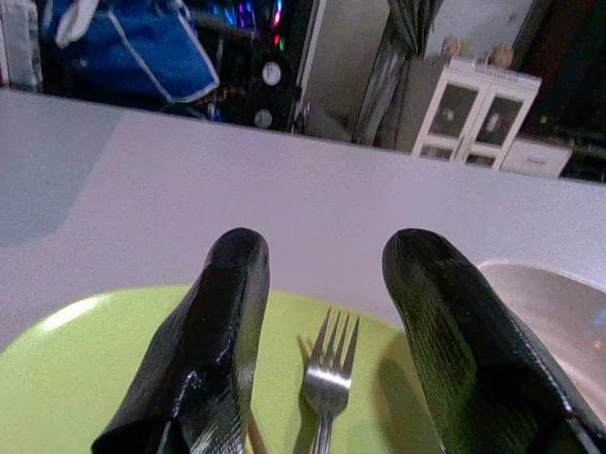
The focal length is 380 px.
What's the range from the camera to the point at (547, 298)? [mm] 272
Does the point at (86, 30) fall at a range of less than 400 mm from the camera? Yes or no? No.
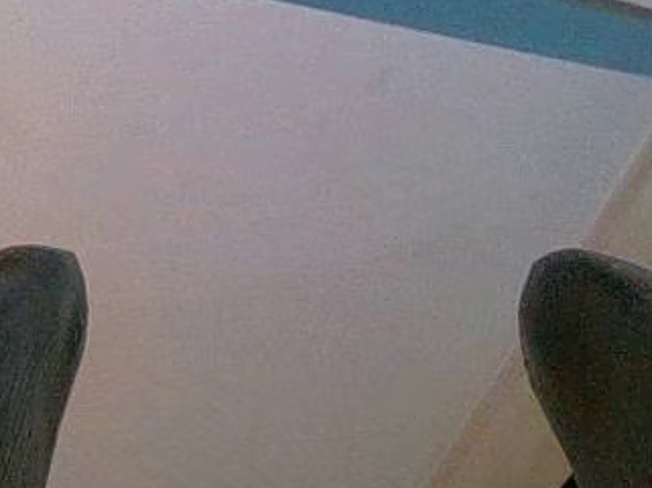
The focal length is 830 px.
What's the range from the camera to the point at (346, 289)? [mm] 495
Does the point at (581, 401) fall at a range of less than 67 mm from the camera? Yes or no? No.
